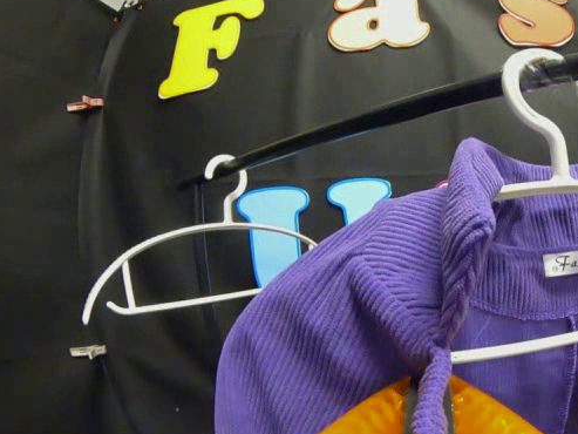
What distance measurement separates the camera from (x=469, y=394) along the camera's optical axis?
0.107m

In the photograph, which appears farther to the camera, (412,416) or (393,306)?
(393,306)

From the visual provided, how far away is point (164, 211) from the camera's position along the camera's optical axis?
0.933m

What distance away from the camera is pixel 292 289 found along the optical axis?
0.170 meters

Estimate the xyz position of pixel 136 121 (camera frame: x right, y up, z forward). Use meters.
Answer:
(-0.457, 0.289, 0.986)

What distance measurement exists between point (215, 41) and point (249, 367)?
3.396 ft

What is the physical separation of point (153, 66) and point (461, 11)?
895mm

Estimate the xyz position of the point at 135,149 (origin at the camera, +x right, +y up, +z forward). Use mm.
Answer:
(-443, 197, 974)

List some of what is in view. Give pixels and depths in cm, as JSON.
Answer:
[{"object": "purple sweater", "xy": [333, 326], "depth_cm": 15.1}]

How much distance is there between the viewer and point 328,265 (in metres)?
0.167

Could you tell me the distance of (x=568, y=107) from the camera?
0.640 m

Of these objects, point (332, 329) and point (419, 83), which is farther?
point (419, 83)

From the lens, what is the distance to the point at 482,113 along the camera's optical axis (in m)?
0.722

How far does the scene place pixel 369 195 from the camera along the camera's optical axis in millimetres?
765

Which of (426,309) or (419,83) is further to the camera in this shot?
(419,83)

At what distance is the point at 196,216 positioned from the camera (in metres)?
0.577

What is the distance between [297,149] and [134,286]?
77.8 centimetres

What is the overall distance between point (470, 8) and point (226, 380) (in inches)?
41.35
